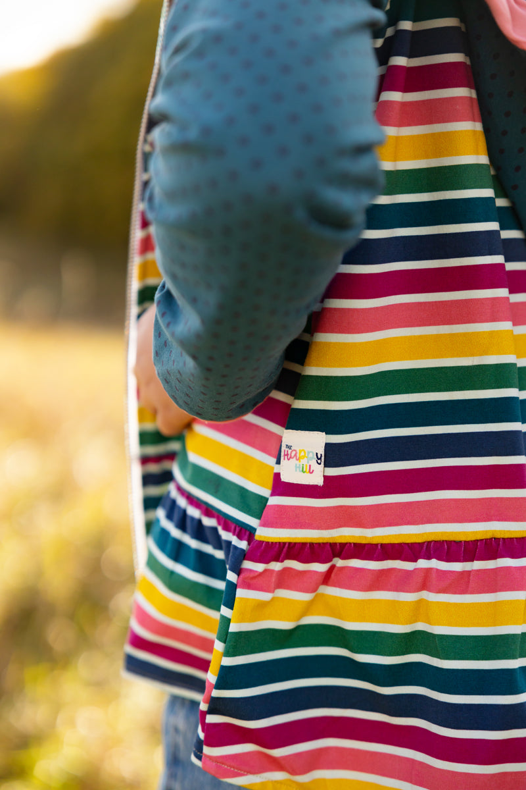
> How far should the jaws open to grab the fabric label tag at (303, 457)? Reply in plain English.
0.023 m or so.
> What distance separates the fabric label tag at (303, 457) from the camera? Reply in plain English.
The fabric label tag at (303, 457) sits about 0.467 m away.
